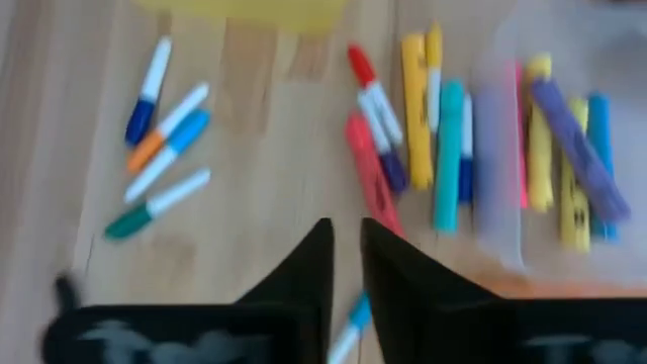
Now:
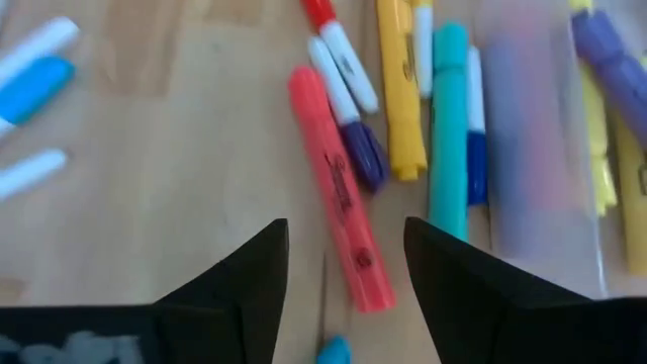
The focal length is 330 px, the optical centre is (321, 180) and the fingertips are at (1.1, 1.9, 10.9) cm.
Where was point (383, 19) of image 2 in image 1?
[407, 79]
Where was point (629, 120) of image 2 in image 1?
[566, 153]
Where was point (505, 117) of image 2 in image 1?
[486, 147]
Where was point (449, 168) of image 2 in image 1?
[446, 183]
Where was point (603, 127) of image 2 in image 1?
[549, 157]
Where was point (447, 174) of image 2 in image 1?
[445, 187]
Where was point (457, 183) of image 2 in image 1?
[451, 193]
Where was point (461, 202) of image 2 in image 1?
[453, 204]
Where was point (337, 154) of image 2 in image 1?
[377, 174]
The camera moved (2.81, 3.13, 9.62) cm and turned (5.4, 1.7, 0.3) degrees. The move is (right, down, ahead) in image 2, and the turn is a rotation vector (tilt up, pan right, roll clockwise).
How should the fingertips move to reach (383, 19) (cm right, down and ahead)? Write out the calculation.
Same point in image 1: (407, 79)
Lens distortion: small
Without the rotation = (407, 79) rotated by (-5.4, -1.7, -0.3) degrees = (394, 112)
Parallax in y = 112 - 19 = 93 px
Pixels from centre = 112 - 180 = -68 px
Depth = (focal length * move down - pixels from centre * move ahead) / parallax = (330 * 3.13 - (-68) * 9.62) / 93 = (1032.9 - (-654.16)) / 93 = 1687.06 / 93 = 18.1 cm
Right of the camera = (x - centre x) * depth / focal length = (383 - 321) * 18.1 / 330 = 3.4 cm
Down from the camera = (y - centre y) * depth / focal length = (19 - 180) * 18.1 / 330 = -8.8 cm
Offset = (right, down, depth) - fingertips = (3.4, -8.8, 18.1) - (1.1, 1.9, 10.9) = (2.3, -10.7, 7.2) cm
If I closed now, would that point be between the fingertips? no
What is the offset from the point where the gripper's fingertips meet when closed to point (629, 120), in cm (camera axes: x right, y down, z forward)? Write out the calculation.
Same point in image 1: (566, 153)
Lens distortion: small
Without the rotation = (566, 153) rotated by (-5.4, -1.7, -0.3) degrees = (550, 183)
Parallax in x = 550 - 629 = -79 px
Pixels from centre = 550 - 321 = 229 px
Depth = (focal length * move right - pixels from centre * move ahead) / parallax = (330 * 2.81 - 229 * 9.62) / (-79) = (927.3 - 2202.98) / (-79) = -1275.68 / (-79) = 16.1 cm
Right of the camera: about 15.2 cm
Down from the camera: about -2.9 cm
Offset = (right, down, depth) - fingertips = (15.2, -2.9, 16.1) - (1.1, 1.9, 10.9) = (14.1, -4.8, 5.2) cm
If I closed now, would that point be between the fingertips? no
